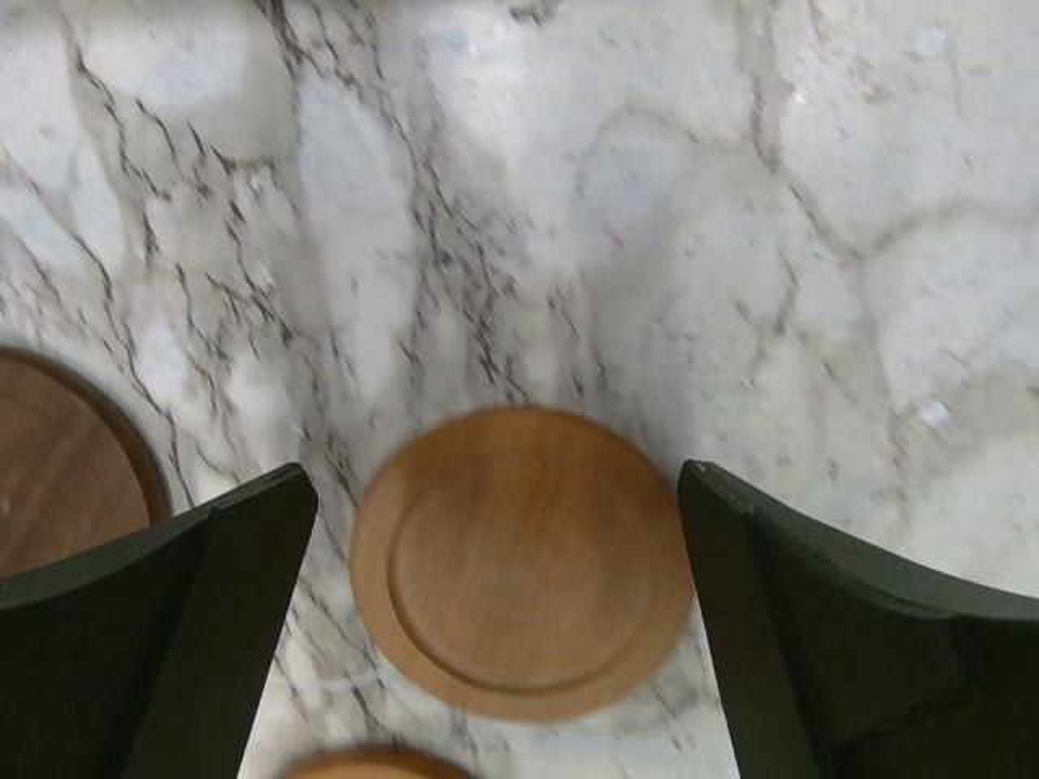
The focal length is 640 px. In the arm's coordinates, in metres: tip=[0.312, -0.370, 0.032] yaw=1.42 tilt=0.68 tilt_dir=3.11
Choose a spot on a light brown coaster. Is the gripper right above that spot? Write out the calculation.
Light brown coaster: at (520, 560)
Where the gripper would land: (498, 467)
Error right in the picture ≈ 0.005 m
Error up in the picture ≈ -0.025 m
Picture right, in the arm's axes = (cos(yaw), sin(yaw)) = (cos(1.42), sin(1.42)) = (0.150, 0.989)
Picture up, in the arm's axes = (-sin(yaw), cos(yaw)) = (-0.989, 0.150)
Move = error right × picture right + error up × picture up = 0.005 × (0.150, 0.989) + (-0.025) × (-0.989, 0.150) = (0.025, 0.001) m
Target = tip + move = (0.312, -0.370) + (0.025, 0.001) = (0.337, -0.369) m
Length of the move = √(0.025² + 0.001²) = 0.025 m
Lined up (within 0.02 m)? 0.025 ≥ 0.02, so no
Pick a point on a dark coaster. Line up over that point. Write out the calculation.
Dark coaster: at (57, 479)
Where the gripper would land: (498, 467)
Error right in the picture ≈ -0.117 m
Error up in the picture ≈ -0.006 m
Picture right, in the arm's axes = (cos(yaw), sin(yaw)) = (cos(1.42), sin(1.42)) = (0.150, 0.989)
Picture up, in the arm's axes = (-sin(yaw), cos(yaw)) = (-0.989, 0.150)
Move = error right × picture right + error up × picture up = -0.117 × (0.150, 0.989) + (-0.006) × (-0.989, 0.150) = (-0.012, -0.117) m
Target = tip + move = (0.312, -0.370) + (-0.012, -0.117) = (0.300, -0.487) m
Length of the move = √((-0.012)² + (-0.117)²) = 0.118 m
Already lined up (within 0.02 m)? 0.118 ≥ 0.02, so no
